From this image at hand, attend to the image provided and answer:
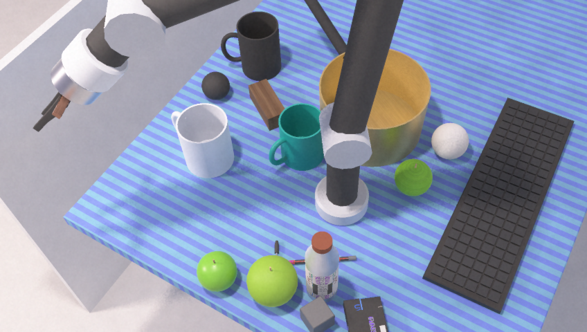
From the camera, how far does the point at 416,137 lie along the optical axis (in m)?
1.150

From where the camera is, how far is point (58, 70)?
79.9cm

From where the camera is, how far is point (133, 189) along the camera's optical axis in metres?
1.149

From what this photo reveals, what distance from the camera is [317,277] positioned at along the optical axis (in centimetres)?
93.1

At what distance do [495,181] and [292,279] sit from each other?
1.362 ft

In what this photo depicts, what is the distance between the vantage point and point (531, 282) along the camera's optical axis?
1016 millimetres

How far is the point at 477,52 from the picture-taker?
1322 millimetres

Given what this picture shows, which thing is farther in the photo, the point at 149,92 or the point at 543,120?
the point at 149,92

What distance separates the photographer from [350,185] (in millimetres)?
1022

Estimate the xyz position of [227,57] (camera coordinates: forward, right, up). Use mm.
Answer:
(1283, -136, 224)

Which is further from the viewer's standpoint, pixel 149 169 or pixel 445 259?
pixel 149 169

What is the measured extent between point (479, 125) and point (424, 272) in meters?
0.339

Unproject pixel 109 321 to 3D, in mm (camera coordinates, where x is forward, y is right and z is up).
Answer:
(1697, -501, -424)

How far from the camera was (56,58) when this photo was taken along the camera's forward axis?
1.213 metres

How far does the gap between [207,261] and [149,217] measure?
0.179 metres

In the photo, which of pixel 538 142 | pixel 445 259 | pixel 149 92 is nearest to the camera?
pixel 445 259

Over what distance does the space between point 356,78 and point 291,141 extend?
29.7 centimetres

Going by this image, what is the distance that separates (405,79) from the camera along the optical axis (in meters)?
1.204

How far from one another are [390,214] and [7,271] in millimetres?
1233

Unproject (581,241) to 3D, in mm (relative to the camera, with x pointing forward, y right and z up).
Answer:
(1787, 824, -217)

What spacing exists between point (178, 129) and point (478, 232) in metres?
0.548

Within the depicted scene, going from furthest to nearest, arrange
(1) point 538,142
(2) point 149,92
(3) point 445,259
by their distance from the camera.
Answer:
(2) point 149,92
(1) point 538,142
(3) point 445,259
